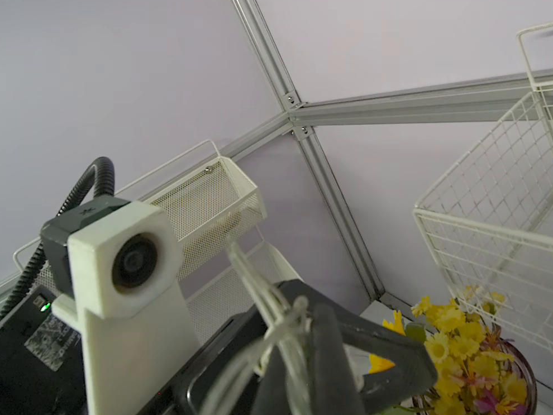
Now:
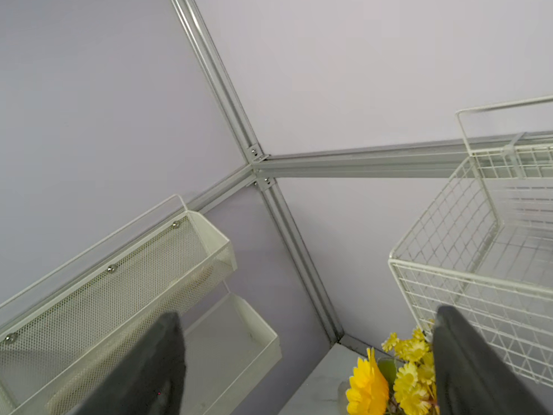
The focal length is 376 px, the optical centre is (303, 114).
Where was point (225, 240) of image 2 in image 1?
[253, 186]
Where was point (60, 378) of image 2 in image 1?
hidden
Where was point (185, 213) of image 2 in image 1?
[217, 159]
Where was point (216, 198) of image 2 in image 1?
[250, 146]
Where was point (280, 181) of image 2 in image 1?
[318, 130]
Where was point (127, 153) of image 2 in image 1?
[160, 96]
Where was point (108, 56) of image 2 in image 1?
out of view
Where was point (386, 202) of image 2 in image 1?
[429, 153]
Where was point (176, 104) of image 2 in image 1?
[210, 47]
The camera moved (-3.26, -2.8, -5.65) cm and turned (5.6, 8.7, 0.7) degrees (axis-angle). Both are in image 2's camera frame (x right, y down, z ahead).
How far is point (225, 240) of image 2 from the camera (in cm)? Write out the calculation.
In image 1: (253, 186)
Lens distortion: small, but non-square pixels can throw off triangulation
Depth ≈ 57.5 cm
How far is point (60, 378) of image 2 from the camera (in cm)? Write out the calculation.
In image 1: hidden, so can't triangulate
Depth ≈ 44.3 cm
